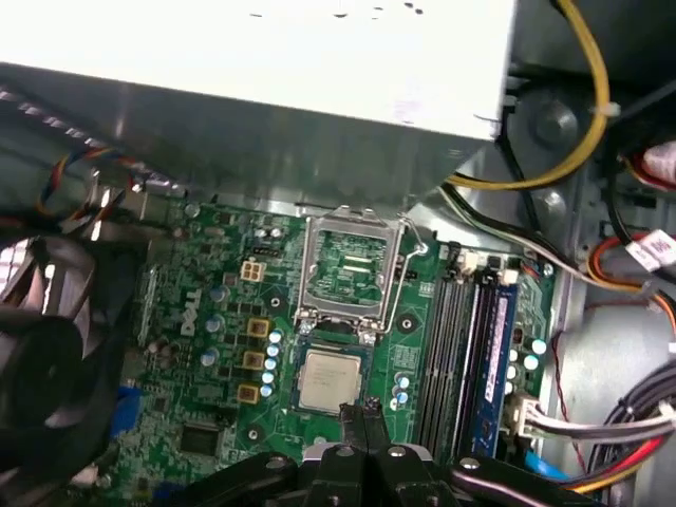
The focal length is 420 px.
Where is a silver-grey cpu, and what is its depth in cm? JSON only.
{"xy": [329, 380], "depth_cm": 23.0}
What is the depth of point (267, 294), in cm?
23.8
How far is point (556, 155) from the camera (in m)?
0.252
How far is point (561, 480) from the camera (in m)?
0.197
